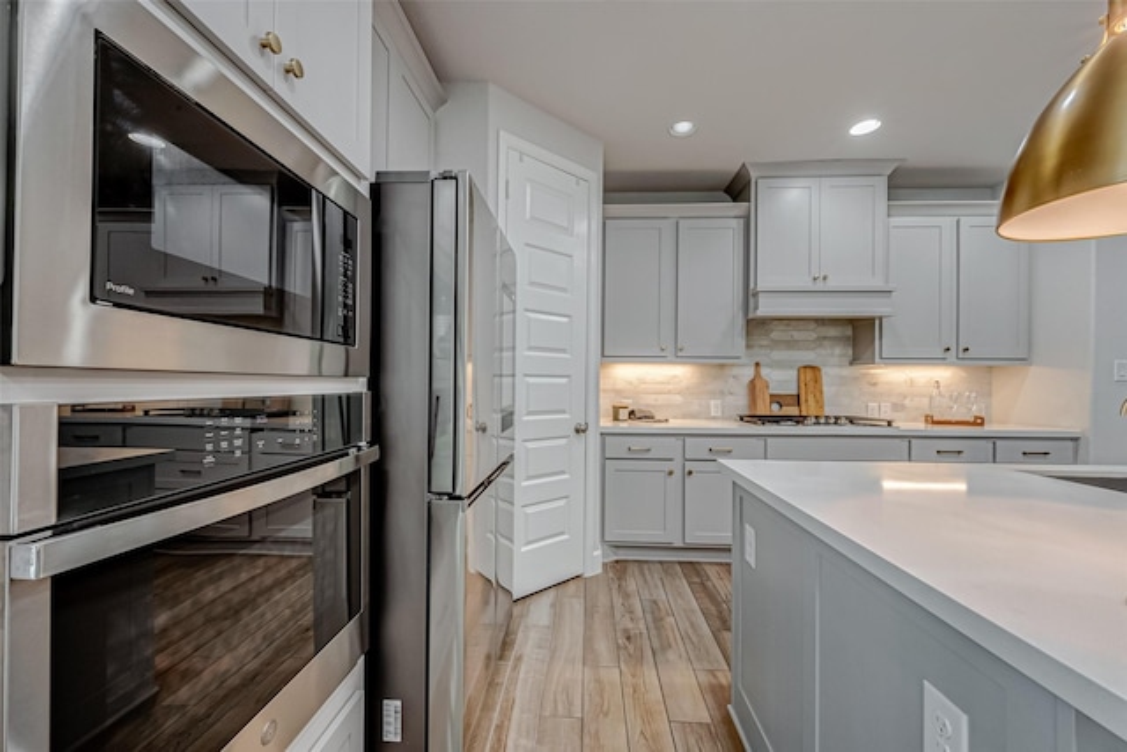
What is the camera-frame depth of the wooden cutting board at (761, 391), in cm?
397.9
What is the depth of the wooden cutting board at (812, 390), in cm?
398.6
